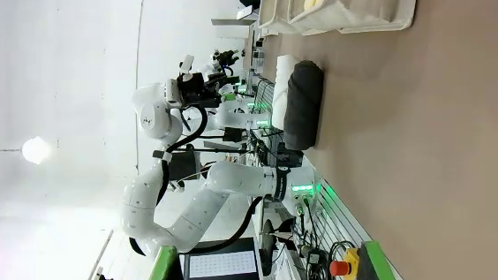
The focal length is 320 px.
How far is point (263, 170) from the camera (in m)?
1.16
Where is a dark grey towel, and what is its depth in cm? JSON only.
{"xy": [306, 79], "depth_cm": 70.4}
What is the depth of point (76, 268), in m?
3.08
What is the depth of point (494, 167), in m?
0.25
